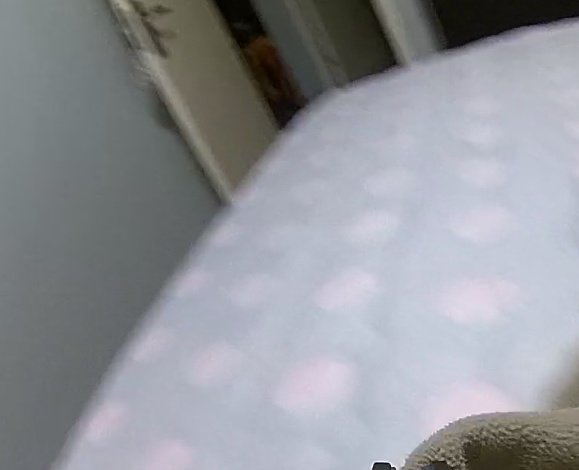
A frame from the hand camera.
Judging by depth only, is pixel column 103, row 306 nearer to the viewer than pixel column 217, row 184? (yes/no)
yes
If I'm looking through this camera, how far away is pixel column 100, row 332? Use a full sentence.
Seen from the camera, pixel column 100, row 332 lies at a depth of 168 cm.
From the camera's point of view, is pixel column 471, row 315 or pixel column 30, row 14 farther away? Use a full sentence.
Depth comparison of pixel column 30, row 14 and pixel column 471, row 315: the farther is pixel column 30, row 14.
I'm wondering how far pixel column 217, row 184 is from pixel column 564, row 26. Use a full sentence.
The vector from pixel column 564, row 26 to pixel column 217, row 184 has a length of 134 cm.
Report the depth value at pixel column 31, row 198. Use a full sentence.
From where the picture was taken, pixel column 31, row 198 is about 157 cm away.
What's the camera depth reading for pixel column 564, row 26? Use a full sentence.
From the viewpoint of this photo, pixel column 564, row 26 is 129 cm away.
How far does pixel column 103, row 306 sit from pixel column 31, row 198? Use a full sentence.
The 3D distance between pixel column 31, row 198 and pixel column 103, row 306 comes to 41 cm.
